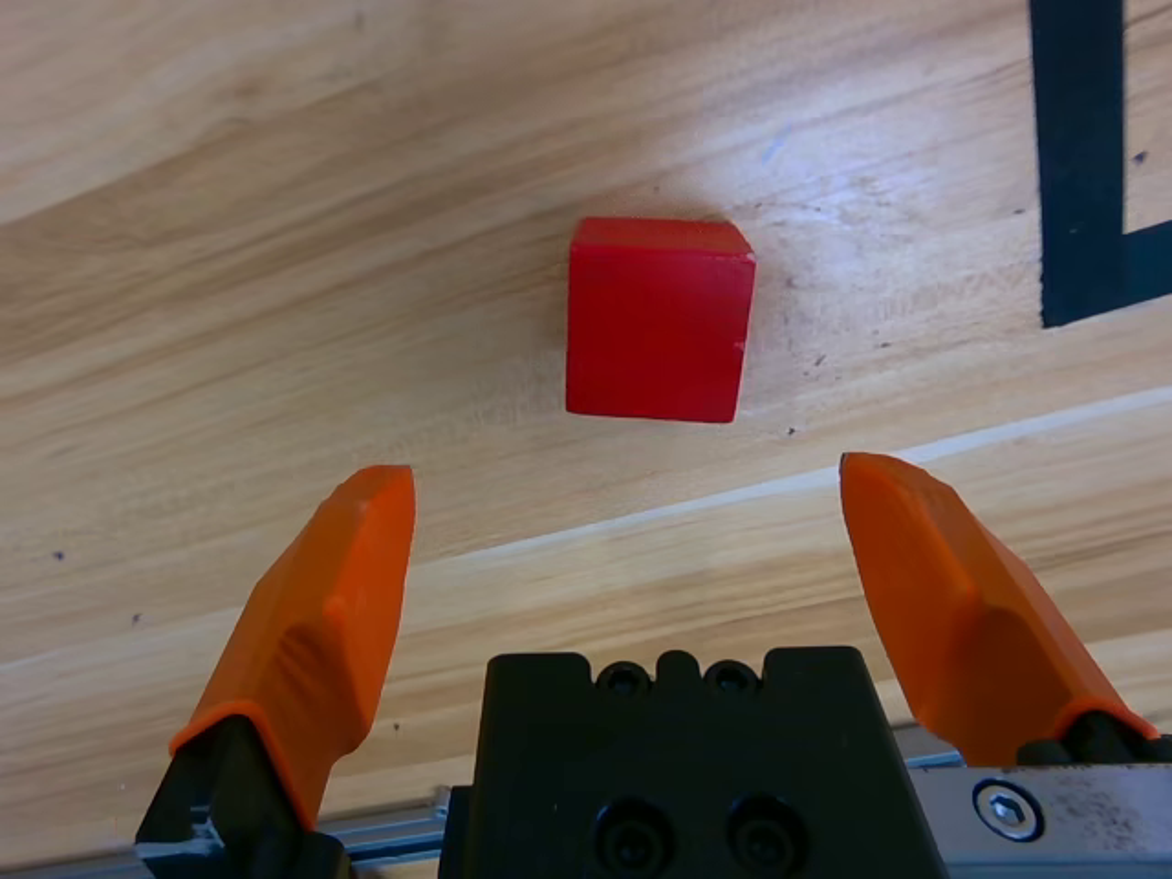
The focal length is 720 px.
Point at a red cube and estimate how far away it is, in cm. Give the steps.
Position in the image: (661, 288)
Edge pixels: (568, 314), (746, 324)
Size in the image = √((746 − 568)² + (324 − 314)²) = 178 px
Physical size ≈ 3.9 cm
Distance from the camera = focal length × physical size / size in the image = 720 × 3.9 / 178 = 15.8 cm
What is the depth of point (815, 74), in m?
0.17
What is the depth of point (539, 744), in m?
0.07
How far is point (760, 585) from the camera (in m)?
0.24
